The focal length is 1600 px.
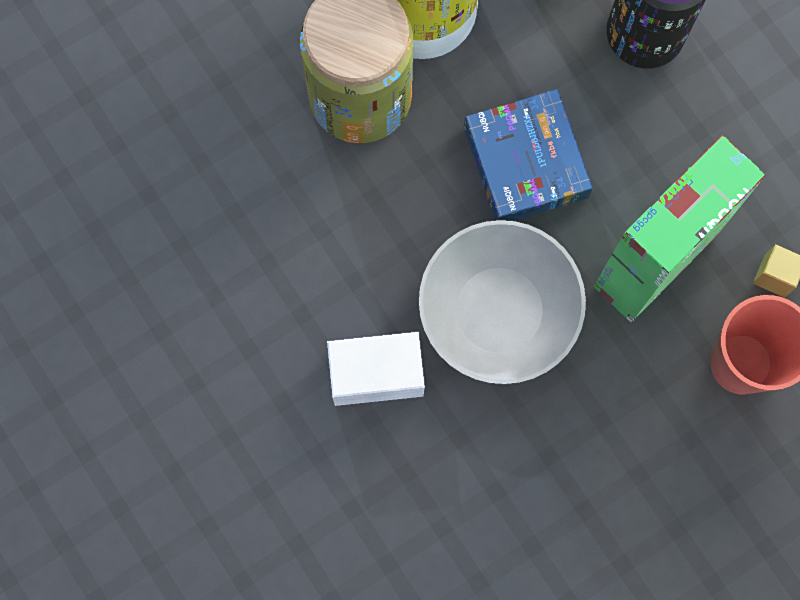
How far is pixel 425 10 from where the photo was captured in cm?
115.9

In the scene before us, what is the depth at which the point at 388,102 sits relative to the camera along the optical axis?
1.163m

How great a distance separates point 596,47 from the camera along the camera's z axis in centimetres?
126.0

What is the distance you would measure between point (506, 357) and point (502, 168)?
0.143m

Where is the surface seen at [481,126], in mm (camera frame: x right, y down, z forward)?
(62, -132, 1218)

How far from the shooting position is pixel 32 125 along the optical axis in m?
1.247

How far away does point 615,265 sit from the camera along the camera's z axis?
44.46 inches

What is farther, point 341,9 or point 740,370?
point 740,370

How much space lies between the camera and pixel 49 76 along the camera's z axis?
125.5 centimetres

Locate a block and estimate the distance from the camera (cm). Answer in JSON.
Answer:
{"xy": [779, 271], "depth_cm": 118.6}

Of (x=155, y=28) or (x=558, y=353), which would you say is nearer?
(x=558, y=353)

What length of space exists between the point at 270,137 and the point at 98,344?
20.7cm

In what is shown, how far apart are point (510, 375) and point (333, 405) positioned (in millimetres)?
135

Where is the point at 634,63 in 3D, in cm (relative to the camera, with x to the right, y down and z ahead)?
(18.2, -18.4, 124.5)

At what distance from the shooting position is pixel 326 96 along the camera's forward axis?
1.149m

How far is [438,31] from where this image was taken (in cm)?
120.5

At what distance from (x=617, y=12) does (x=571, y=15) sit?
7.2 cm
